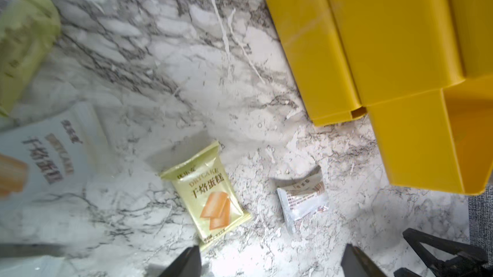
Input: The pale yellow packet at pixel (x=210, y=201) on the left side of the tool?
A) Yes B) No
Output: A) Yes
Input: The white packet at pixel (x=302, y=201), left of the hand or right of it?
A) left B) right
Output: B) right
Input: What forward advance puts the fingertips level with the pale yellow packet at pixel (x=210, y=201)?
A) 3.5 centimeters B) 6.9 centimeters
Output: B) 6.9 centimeters
